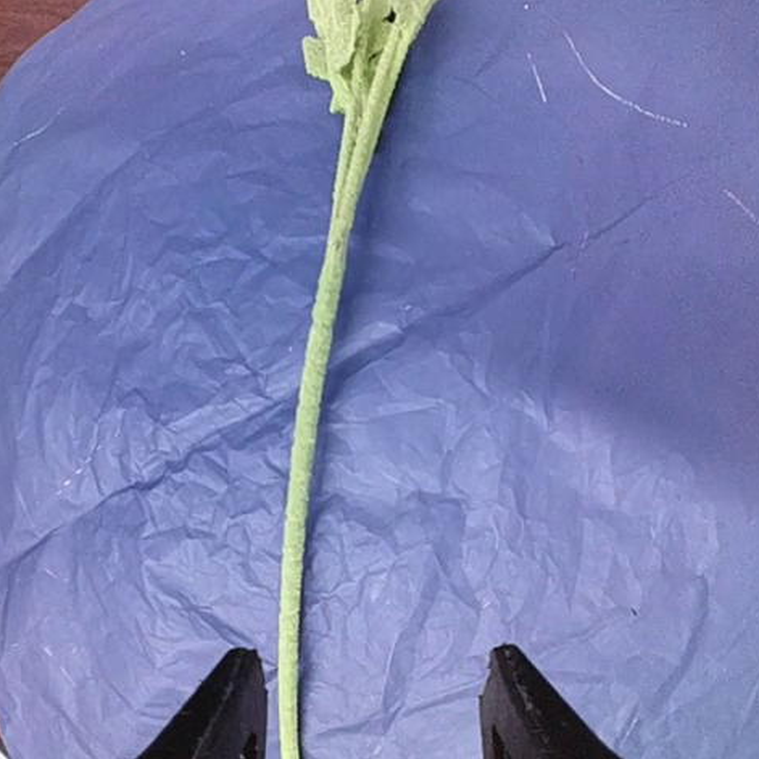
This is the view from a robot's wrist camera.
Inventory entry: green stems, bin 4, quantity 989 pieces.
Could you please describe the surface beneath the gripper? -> It is a crinkled blue sheet with creases and a few pale marks.
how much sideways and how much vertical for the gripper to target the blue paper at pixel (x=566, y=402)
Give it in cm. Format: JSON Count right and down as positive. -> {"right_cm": 6.4, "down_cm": -1.3}
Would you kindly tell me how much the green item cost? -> Sorry, the photo can't show its price.
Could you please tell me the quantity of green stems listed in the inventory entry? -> The entry lists 989 pieces of green stems.
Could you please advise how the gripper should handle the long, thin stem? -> Grip it gently to avoid crushing it.
